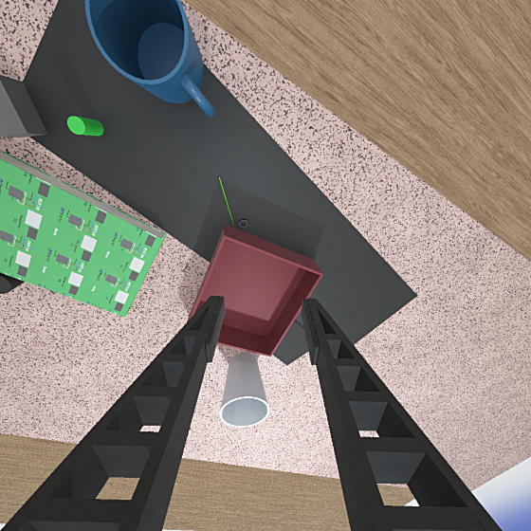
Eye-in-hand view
The bin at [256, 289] lies roughly 32.8 cm from the fingertips.
Aiming the tool tip at the mug at [151, 46] without moving forward requires 13.3 cm left and 17.3 cm up.
Depth-wise, along the approach, the mug at [151, 46] lies in front of the fingers by 26.0 cm.
In this image, the block at [17, 111] sits on the gripper's left.
In the gripper's frame, the point at [0, 165] sits relative to its pointing line, up or down, at 5.0 cm up.
The distance from the fingertips to the driver bit is 28.0 cm.
From the fingertips, the distance to the cylinder comes to 31.0 cm.
To line the gripper up with the cup at [244, 387], it should move 4.0 cm left and 32.3 cm down.
